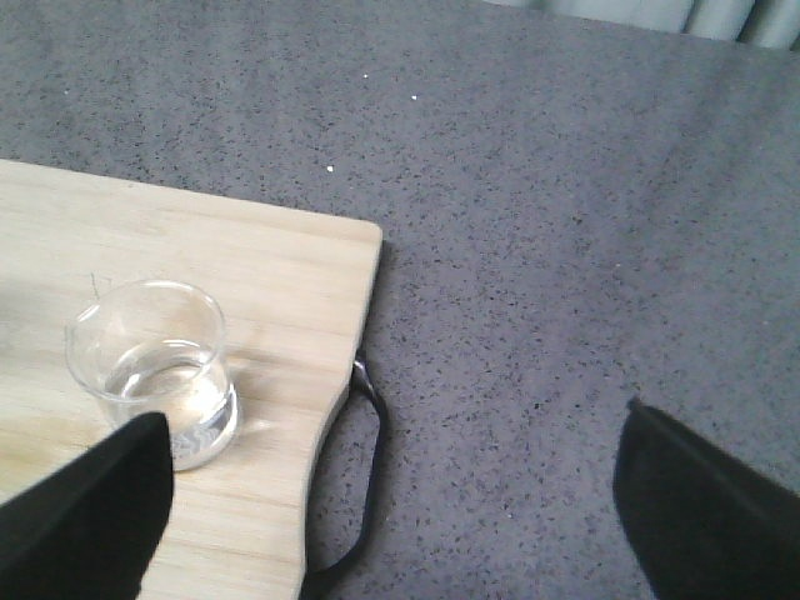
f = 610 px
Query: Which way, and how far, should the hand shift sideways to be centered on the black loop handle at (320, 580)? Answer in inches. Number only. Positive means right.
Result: -1.2
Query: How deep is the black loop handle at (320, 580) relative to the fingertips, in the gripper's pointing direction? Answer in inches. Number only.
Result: 2.8
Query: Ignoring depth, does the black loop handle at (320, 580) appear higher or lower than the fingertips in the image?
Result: lower
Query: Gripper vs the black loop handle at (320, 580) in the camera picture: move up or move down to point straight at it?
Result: down
